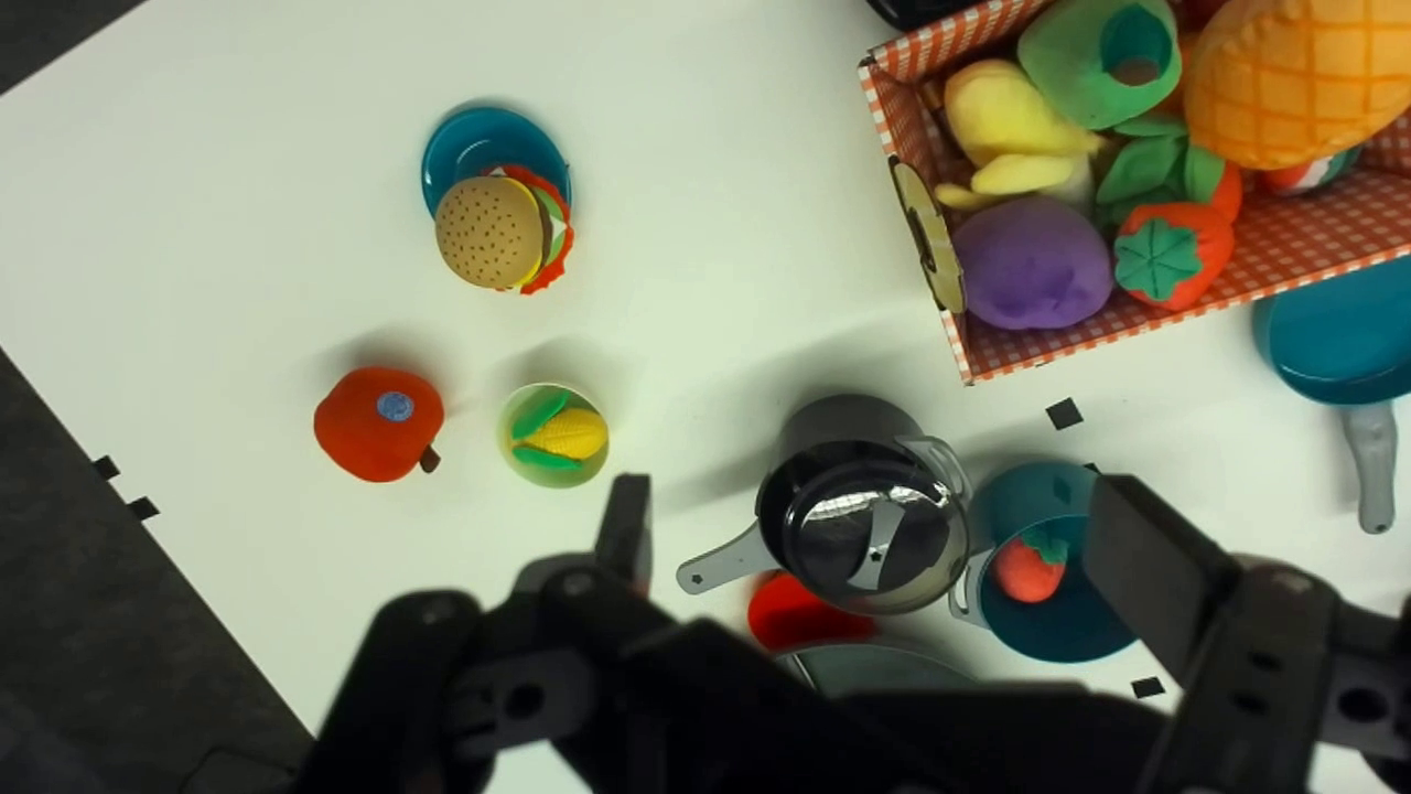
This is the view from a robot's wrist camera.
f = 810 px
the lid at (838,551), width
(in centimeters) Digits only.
11
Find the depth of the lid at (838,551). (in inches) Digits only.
20
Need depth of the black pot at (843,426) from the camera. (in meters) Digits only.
0.49
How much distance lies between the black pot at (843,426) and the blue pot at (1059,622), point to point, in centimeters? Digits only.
22
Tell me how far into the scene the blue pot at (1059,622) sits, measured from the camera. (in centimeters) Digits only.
55
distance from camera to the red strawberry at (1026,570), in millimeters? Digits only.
539
